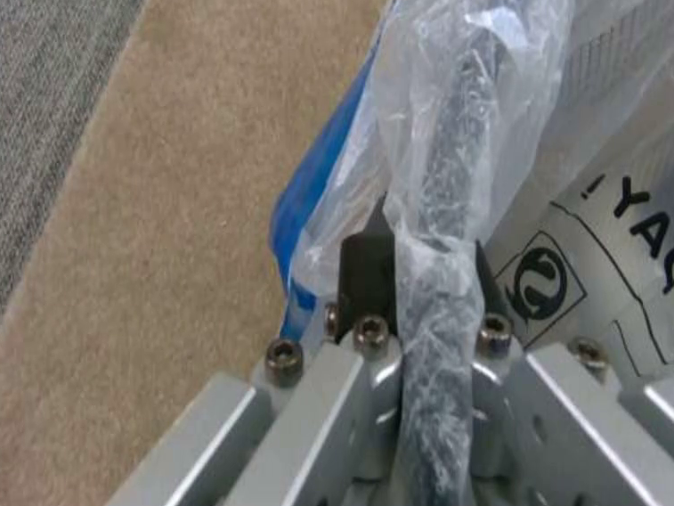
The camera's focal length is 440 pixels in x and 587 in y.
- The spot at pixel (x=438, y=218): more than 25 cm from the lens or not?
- no
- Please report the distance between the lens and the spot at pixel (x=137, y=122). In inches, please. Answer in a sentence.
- From where the picture was taken, the spot at pixel (x=137, y=122) is about 16.1 in away.
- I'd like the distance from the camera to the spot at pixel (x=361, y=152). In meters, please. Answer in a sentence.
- The z-distance from the camera to the spot at pixel (x=361, y=152) is 0.144 m.
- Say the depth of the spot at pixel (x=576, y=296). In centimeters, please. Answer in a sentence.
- Seen from the camera, the spot at pixel (x=576, y=296) lies at a depth of 24.0 cm.
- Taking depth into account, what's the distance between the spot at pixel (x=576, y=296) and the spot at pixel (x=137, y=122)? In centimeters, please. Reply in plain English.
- Straight-line distance, the spot at pixel (x=576, y=296) to the spot at pixel (x=137, y=122): 37.7 cm.
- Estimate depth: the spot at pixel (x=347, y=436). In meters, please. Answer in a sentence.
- In camera coordinates, the spot at pixel (x=347, y=436) has a depth of 0.084 m.
